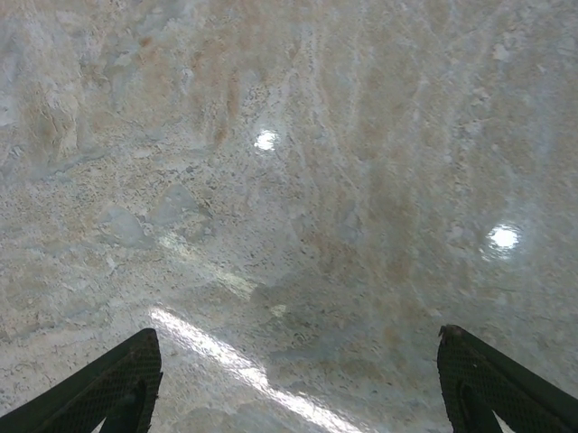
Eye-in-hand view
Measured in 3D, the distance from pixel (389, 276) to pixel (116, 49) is 0.14 m.
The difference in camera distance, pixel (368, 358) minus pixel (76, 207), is -0.03 m.
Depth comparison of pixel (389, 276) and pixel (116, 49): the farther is pixel (116, 49).
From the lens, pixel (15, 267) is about 0.16 m away.
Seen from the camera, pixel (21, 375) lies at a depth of 0.15 m.
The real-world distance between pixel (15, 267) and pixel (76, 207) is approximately 0.04 m.
